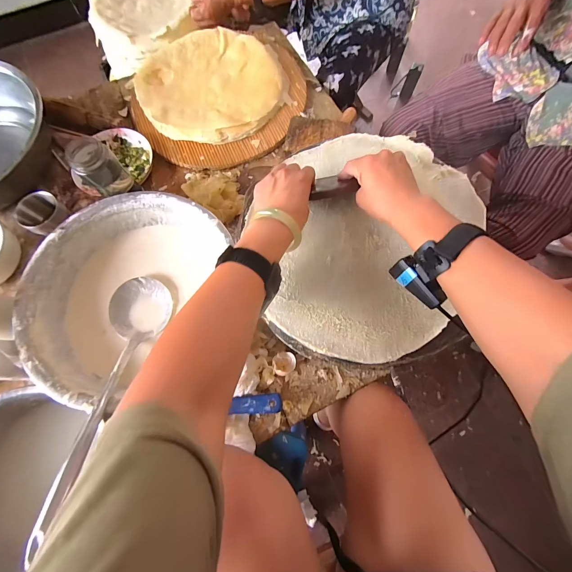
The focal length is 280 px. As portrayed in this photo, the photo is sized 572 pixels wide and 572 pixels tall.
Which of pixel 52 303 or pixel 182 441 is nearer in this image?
pixel 182 441

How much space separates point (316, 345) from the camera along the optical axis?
0.382m

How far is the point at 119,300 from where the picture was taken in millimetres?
518

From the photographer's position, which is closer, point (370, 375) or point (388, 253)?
point (388, 253)

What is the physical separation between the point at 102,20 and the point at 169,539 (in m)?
1.140

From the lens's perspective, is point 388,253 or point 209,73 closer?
point 388,253

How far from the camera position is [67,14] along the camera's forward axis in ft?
4.906

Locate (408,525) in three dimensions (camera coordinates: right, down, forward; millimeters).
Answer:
(165, 321, 383)

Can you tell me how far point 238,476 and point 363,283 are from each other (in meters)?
0.280

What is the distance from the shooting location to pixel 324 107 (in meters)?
0.679

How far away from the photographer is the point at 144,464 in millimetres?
161

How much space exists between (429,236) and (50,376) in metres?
0.554

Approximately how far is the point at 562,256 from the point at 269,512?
1.290m

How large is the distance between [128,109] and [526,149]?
0.940 metres

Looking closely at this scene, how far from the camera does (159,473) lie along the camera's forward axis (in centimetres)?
16.2

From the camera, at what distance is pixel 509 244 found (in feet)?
1.993

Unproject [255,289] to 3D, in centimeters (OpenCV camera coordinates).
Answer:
(-3.0, 0.3, 27.8)

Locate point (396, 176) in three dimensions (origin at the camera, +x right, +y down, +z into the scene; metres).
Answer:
(0.132, -0.131, 0.335)

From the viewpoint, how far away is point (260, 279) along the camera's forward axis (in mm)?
284

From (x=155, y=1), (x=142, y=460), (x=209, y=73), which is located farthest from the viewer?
(x=155, y=1)

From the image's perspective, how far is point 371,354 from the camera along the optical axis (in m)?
0.375

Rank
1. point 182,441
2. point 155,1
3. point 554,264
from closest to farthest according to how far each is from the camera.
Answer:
point 182,441 → point 155,1 → point 554,264

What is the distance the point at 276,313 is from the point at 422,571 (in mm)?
377
